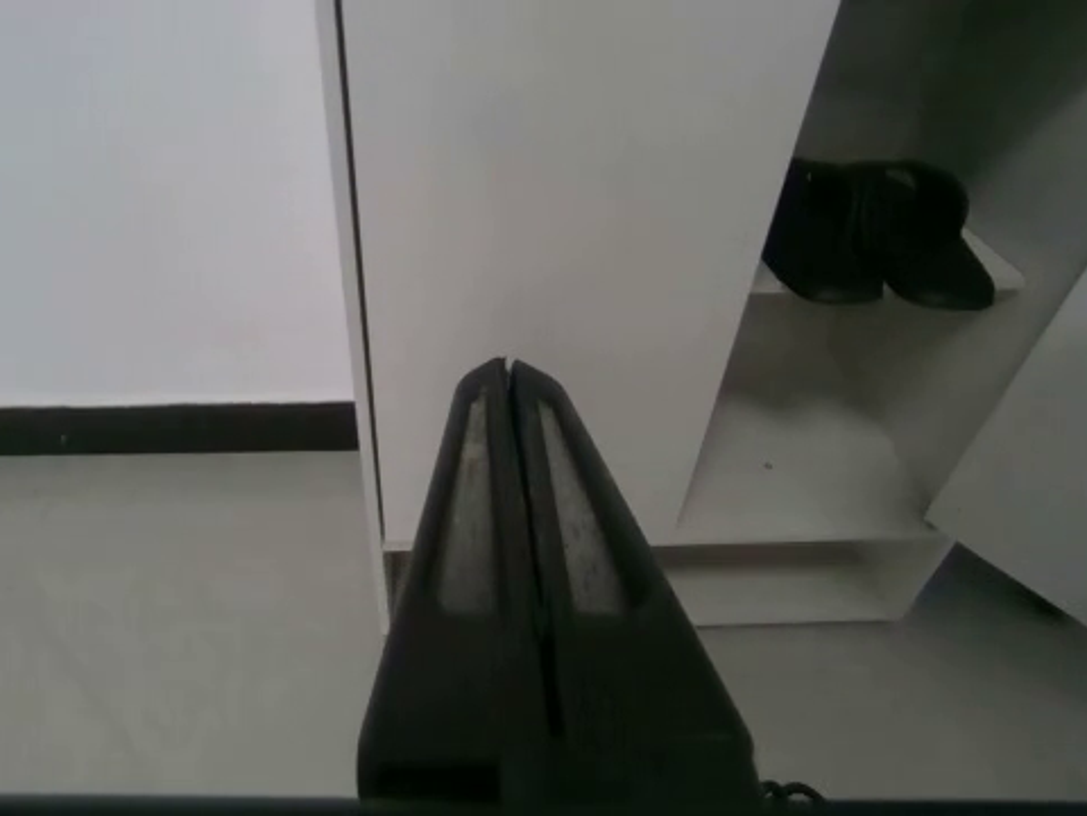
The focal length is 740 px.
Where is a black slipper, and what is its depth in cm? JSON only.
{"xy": [911, 196], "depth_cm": 66.6}
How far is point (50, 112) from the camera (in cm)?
72.3
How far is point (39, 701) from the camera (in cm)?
76.4
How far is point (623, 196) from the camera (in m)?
0.473
